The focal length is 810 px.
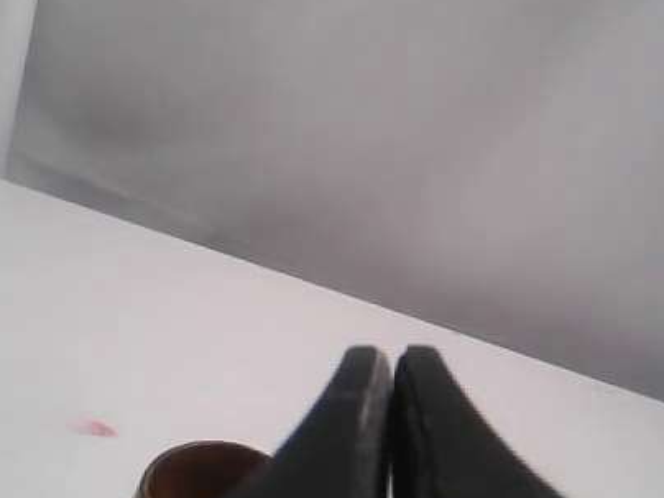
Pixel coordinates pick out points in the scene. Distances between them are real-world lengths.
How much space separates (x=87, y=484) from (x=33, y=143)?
508 millimetres

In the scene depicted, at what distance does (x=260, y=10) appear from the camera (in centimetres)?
75.2

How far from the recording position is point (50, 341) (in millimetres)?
541

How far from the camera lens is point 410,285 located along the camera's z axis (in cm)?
83.1

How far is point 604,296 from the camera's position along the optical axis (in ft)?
2.631

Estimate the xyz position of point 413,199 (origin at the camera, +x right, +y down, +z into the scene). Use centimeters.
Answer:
(8.1, -4.9, 79.6)

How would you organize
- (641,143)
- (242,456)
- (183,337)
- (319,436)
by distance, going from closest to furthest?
1. (319,436)
2. (242,456)
3. (183,337)
4. (641,143)

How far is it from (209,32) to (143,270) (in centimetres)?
24.6

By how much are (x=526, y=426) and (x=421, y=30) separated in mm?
363

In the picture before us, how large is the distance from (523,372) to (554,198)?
0.185 meters

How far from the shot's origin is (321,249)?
2.736 feet

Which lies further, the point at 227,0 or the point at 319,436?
the point at 227,0

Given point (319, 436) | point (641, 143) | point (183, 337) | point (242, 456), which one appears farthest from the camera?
point (641, 143)

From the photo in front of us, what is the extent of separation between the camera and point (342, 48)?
0.752 metres

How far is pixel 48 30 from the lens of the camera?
2.609ft

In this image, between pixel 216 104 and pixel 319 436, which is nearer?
pixel 319 436

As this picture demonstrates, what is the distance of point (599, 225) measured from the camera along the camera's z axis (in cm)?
77.5

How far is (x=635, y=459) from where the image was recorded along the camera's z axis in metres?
0.602

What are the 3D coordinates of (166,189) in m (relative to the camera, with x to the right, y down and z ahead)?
(-0.169, -0.061, 0.843)

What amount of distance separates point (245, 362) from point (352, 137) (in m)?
0.288

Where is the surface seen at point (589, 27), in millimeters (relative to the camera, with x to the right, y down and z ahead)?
(230, -198, 708)

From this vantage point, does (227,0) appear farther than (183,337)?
Yes

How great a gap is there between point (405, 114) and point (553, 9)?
6.44 inches
